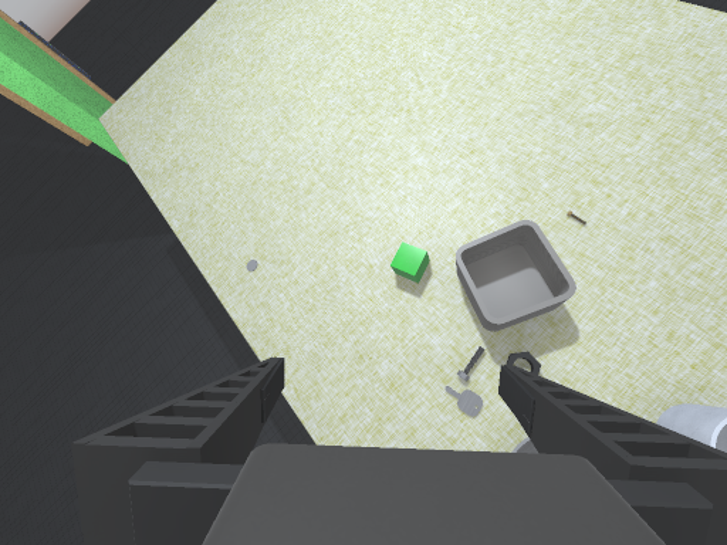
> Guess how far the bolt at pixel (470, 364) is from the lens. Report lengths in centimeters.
37.6 cm
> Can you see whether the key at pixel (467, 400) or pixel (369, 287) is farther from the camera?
Pixel (369, 287)
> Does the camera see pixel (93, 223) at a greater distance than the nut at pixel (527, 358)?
Yes
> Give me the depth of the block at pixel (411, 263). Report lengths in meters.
0.408 m
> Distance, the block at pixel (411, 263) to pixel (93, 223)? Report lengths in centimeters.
223.6 cm
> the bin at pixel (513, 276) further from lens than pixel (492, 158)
No
